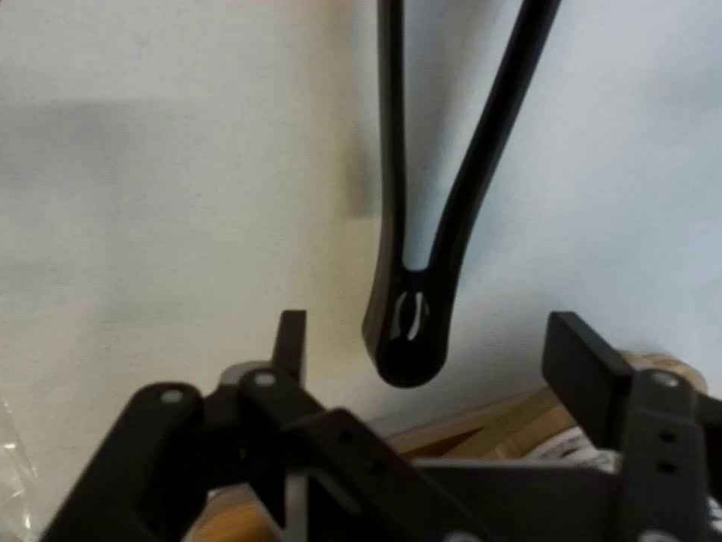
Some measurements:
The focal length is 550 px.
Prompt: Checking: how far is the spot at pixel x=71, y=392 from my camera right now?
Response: Looking through the camera, the spot at pixel x=71, y=392 is about 18cm away.

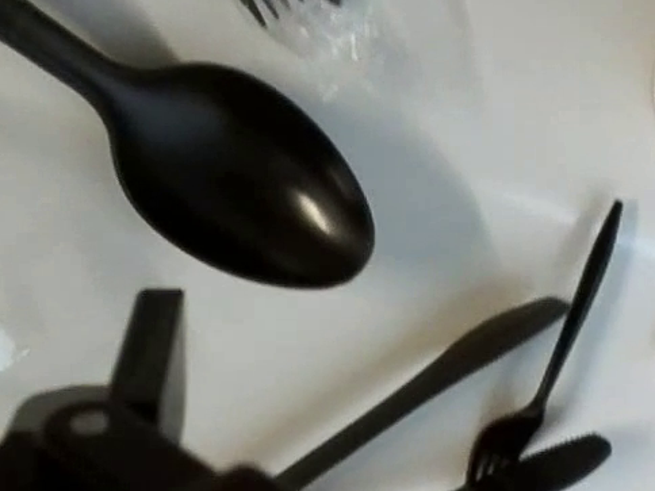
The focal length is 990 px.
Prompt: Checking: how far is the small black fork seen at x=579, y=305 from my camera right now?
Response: Looking through the camera, the small black fork seen at x=579, y=305 is about 43cm away.

